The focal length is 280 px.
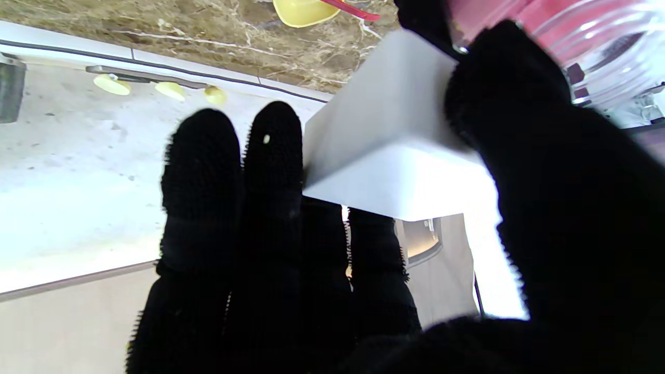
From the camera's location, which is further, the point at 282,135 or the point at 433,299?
the point at 433,299

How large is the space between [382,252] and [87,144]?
427 millimetres

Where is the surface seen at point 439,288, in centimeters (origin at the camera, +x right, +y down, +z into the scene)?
(31.0, 27.2, 75.2)

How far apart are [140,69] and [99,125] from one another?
0.454 ft

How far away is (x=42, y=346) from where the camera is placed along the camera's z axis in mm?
282

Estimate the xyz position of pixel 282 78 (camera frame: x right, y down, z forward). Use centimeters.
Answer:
(-9.1, -24.3, 64.4)

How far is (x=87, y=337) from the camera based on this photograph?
30.3 cm

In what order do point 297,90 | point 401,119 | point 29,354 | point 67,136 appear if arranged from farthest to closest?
point 297,90
point 67,136
point 29,354
point 401,119

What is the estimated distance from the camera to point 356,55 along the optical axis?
0.59m

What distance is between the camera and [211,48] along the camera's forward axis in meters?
0.50

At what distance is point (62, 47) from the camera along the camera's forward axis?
1.370ft

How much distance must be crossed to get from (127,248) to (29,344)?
0.397 feet

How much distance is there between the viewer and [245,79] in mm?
596

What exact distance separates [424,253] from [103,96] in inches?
29.73

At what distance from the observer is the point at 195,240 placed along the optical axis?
0.08 meters

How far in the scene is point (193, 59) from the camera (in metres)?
0.53

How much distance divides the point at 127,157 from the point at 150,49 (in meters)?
0.21

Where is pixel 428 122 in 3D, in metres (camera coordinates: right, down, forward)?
(0.026, -0.016, 0.070)

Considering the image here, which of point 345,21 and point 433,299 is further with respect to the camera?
point 433,299

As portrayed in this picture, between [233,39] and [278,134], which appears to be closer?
[278,134]

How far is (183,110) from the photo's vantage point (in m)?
0.48

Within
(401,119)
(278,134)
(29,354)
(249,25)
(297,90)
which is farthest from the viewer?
(297,90)

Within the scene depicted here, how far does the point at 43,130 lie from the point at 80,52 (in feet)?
0.51
